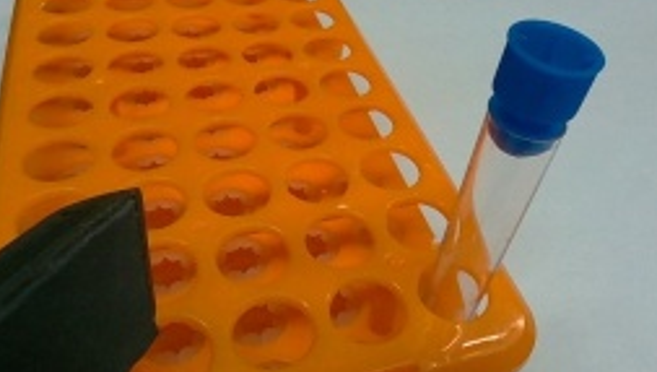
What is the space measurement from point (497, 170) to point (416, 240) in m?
0.050

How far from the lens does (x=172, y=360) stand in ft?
0.412

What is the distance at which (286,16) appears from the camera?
0.754ft

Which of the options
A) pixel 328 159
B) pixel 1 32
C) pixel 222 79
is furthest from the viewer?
pixel 1 32

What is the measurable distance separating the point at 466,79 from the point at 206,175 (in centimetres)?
18.0

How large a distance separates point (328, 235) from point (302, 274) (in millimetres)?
16

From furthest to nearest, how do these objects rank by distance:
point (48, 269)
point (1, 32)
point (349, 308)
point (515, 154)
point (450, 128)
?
point (1, 32)
point (450, 128)
point (349, 308)
point (515, 154)
point (48, 269)

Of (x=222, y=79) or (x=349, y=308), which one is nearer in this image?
(x=349, y=308)

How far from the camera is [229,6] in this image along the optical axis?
0.232m

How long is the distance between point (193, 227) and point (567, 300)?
134mm

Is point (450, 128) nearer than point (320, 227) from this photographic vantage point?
No

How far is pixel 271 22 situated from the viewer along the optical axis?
22.9 cm

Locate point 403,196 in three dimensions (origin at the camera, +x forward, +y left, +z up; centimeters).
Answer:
(16.1, -2.2, -0.3)

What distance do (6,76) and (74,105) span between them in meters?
0.027

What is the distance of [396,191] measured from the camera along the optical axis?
6.40 inches

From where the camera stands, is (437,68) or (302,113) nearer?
(302,113)

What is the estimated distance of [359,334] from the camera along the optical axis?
0.433 feet

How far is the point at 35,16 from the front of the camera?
0.703 ft

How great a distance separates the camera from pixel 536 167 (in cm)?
10.2

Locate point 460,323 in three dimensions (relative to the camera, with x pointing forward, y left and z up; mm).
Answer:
(133, -32, -33)

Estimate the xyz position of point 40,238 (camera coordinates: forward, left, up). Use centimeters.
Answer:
(7.3, 3.5, -0.6)

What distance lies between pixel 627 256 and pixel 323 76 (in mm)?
138

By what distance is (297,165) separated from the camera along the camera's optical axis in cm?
16.8
